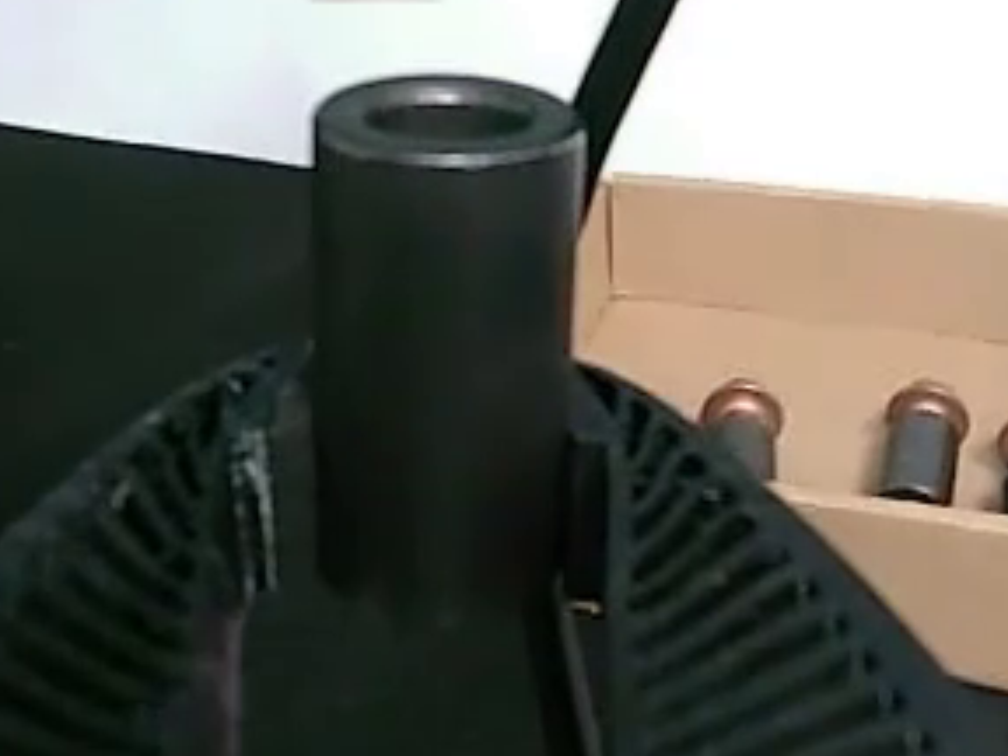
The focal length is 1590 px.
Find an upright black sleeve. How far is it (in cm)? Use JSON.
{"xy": [449, 225], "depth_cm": 11.8}
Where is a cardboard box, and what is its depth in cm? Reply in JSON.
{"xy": [1006, 603], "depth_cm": 33.3}
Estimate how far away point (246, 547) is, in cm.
11.4
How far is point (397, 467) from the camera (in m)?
0.123
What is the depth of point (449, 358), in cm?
12.0
